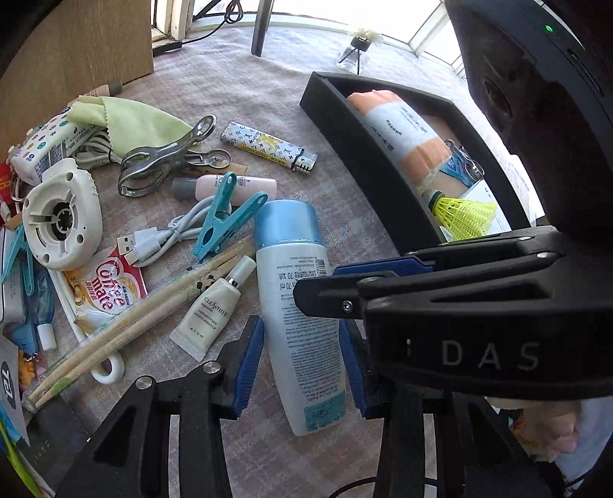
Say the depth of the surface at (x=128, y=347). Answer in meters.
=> 0.107 m
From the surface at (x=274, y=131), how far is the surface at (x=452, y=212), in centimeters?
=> 18.0 cm
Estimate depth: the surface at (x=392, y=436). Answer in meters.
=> 0.047 m
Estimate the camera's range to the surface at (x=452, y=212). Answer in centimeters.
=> 18.5 cm
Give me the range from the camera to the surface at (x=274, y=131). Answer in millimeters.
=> 189 mm
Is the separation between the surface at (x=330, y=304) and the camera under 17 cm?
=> Yes
